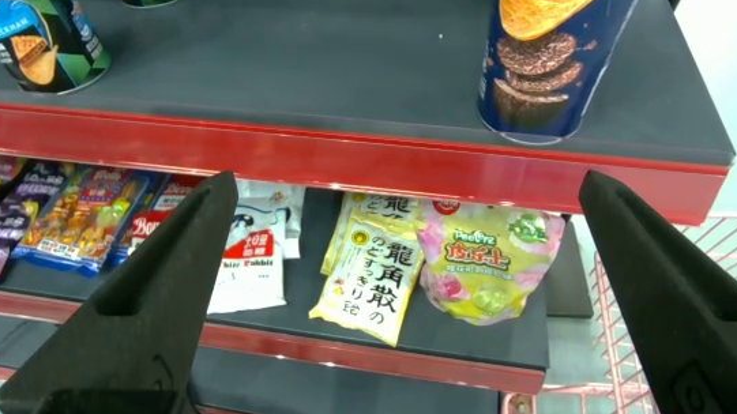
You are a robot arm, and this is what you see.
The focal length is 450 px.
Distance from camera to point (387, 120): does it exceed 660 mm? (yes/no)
no

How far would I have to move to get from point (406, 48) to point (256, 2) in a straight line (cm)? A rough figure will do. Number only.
15

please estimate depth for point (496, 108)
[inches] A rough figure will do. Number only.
10

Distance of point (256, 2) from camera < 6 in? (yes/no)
no

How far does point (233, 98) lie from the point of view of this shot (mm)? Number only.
294

